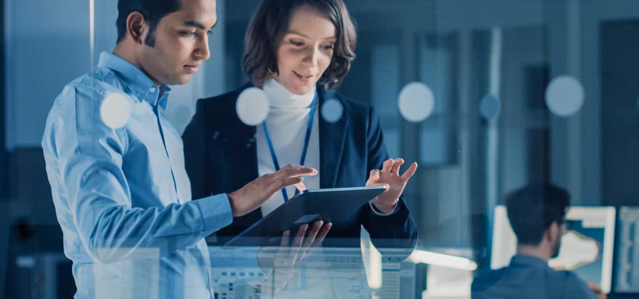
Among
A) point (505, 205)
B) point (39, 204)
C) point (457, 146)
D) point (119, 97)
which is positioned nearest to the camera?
point (119, 97)

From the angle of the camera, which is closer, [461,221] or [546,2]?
[461,221]

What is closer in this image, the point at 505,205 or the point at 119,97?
the point at 119,97

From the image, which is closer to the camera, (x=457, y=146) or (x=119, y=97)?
(x=119, y=97)

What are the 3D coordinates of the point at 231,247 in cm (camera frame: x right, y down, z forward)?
(-21, 23, 247)

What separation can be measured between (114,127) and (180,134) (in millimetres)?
208

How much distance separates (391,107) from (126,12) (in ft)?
2.55

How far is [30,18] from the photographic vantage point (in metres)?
4.14

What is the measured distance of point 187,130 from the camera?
2.55 meters

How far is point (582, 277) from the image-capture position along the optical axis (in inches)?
128

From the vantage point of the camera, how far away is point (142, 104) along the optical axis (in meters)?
2.45

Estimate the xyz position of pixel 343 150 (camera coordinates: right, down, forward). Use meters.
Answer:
(0.06, 0.00, 2.56)

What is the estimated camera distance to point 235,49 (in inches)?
102

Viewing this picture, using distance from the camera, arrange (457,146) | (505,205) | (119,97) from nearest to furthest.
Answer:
(119,97)
(505,205)
(457,146)

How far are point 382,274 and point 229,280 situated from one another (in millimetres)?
377

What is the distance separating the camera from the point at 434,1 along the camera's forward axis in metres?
4.15

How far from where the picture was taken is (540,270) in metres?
3.19

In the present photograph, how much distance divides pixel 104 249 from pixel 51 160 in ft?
0.85

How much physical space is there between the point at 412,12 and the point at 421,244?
2.76 ft

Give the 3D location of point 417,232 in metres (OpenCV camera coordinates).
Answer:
(0.25, 0.21, 2.64)

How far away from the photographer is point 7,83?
428 centimetres

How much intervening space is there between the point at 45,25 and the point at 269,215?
183 cm

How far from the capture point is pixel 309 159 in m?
2.53
